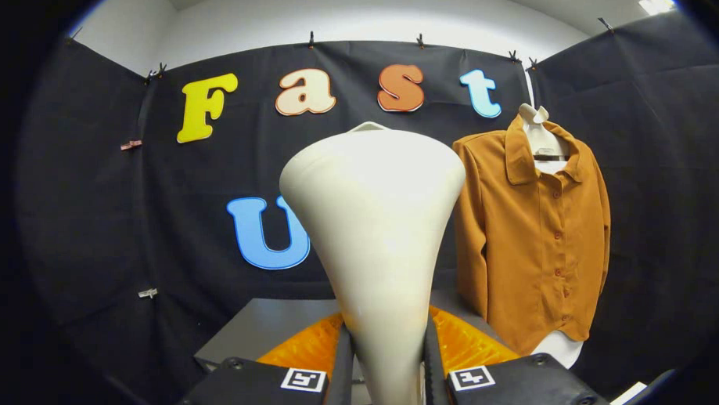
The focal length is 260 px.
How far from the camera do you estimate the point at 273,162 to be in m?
0.90

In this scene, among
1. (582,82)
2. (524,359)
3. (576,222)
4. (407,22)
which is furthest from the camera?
(407,22)

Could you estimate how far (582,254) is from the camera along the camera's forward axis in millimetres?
393

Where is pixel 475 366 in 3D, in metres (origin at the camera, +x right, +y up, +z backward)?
(0.041, -0.072, -0.070)

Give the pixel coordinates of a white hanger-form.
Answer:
(541, 133)

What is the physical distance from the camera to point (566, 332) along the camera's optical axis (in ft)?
1.23

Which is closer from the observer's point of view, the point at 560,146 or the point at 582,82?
the point at 560,146

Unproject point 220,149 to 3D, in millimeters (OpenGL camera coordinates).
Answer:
(-546, 229, -872)

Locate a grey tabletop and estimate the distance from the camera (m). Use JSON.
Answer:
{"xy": [266, 328], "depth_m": 0.453}

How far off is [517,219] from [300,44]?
111.7 cm

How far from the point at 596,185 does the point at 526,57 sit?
4.138ft

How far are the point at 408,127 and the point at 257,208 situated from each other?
687 mm

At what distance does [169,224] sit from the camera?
2.768 feet

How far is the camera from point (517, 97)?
1.06m

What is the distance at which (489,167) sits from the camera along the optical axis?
0.43m

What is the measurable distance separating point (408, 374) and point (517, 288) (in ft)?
1.39

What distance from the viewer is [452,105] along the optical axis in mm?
1003

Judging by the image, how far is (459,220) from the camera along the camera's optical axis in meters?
0.46

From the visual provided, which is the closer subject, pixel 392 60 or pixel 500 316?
pixel 500 316
